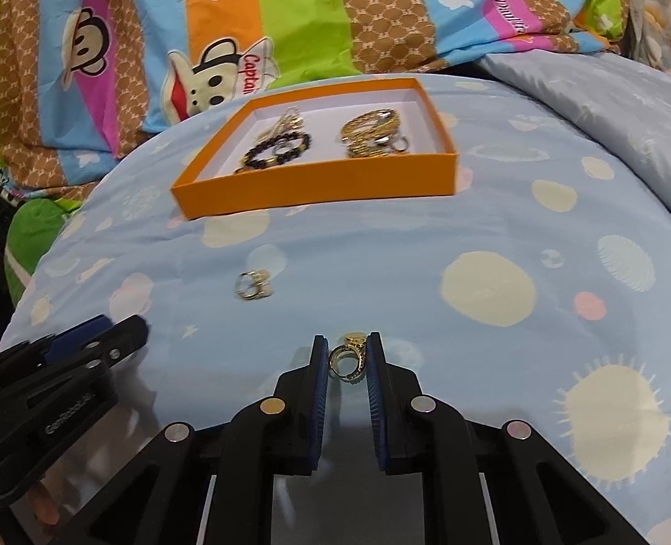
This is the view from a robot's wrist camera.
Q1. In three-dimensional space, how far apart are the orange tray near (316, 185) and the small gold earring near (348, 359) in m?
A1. ~0.121 m

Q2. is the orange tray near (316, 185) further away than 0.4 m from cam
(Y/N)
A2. N

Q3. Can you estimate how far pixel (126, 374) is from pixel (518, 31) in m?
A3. ~0.722 m

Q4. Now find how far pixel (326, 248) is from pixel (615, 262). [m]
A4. ~0.179 m

